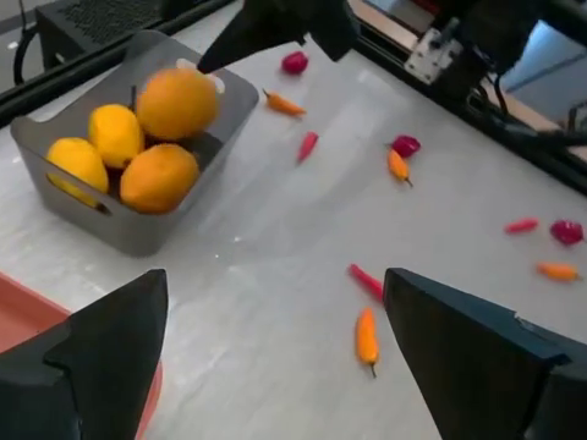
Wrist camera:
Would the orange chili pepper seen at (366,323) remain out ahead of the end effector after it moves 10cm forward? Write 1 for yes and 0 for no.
1

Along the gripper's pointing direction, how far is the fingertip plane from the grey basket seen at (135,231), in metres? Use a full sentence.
The forward distance from the fingertips along the approach axis to the grey basket seen at (135,231) is 0.190m.

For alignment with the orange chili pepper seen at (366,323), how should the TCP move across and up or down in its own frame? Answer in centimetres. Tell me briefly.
Shift 10.7cm right and 15.5cm down.

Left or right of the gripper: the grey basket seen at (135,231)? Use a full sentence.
The grey basket seen at (135,231) lies to the gripper's left.

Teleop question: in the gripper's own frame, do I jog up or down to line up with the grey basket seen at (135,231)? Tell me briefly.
Move the gripper down.

